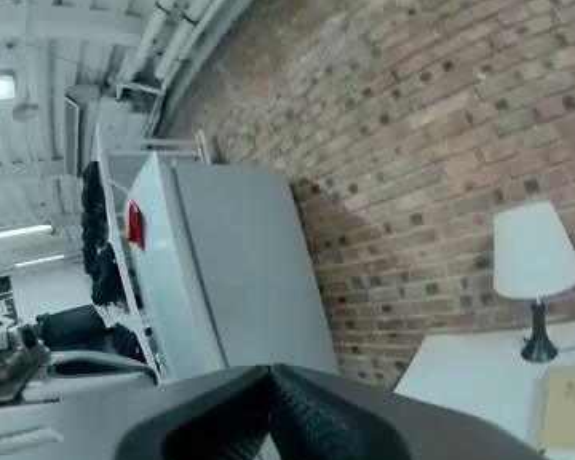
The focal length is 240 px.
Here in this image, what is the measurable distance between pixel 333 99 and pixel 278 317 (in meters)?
0.80

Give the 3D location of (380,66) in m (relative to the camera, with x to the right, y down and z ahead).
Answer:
(0.314, -0.548, 0.709)

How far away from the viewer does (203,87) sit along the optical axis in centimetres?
138.7

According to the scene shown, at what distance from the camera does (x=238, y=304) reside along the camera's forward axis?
0.66 m

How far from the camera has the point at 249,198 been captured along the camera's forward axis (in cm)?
79.9

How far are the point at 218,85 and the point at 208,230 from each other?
1.08 metres

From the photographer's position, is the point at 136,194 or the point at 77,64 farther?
the point at 77,64

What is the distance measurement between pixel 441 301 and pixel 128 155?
1.46 meters

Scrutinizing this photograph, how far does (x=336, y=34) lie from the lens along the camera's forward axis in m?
0.78

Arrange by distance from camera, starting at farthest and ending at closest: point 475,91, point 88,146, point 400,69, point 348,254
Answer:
point 88,146, point 348,254, point 400,69, point 475,91

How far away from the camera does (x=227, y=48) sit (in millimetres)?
1186

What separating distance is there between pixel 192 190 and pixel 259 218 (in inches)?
9.65

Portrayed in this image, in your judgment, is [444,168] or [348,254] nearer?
[444,168]

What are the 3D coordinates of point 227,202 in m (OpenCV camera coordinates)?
(-0.183, -0.087, 0.726)

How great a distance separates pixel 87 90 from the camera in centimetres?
130.8

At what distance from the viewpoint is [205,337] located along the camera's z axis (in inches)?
22.07

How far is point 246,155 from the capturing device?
120.8cm

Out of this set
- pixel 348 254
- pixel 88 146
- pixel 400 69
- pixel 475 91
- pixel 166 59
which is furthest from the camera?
pixel 88 146

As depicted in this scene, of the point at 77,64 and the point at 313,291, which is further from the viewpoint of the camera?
the point at 77,64

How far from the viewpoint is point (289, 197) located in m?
0.95

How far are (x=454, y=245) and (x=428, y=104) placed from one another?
0.43m

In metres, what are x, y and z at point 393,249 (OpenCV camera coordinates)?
(0.361, 0.064, 0.788)

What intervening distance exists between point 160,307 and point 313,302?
0.56 meters
